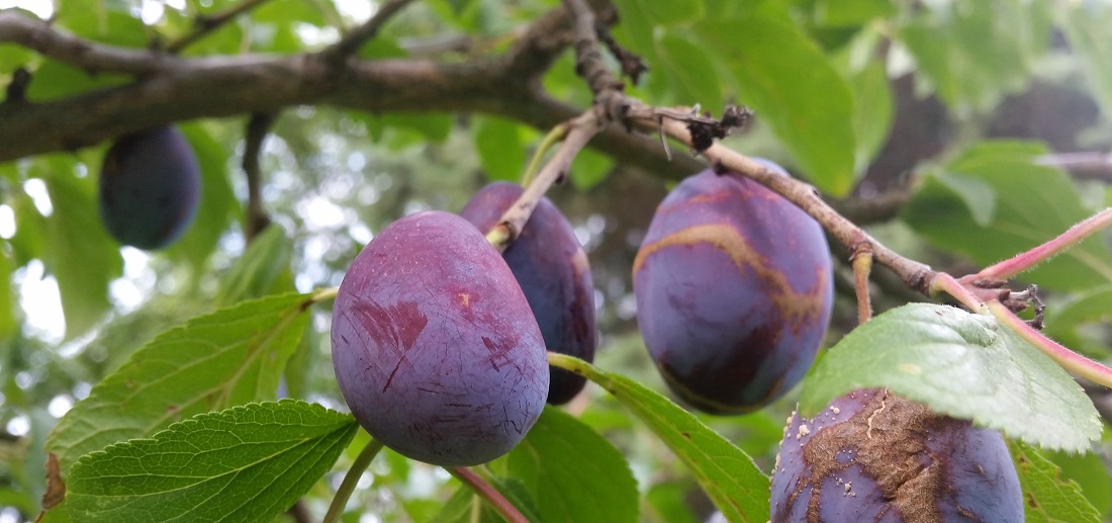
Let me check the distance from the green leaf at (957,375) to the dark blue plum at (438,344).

85 mm.

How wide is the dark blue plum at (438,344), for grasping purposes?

36 mm.

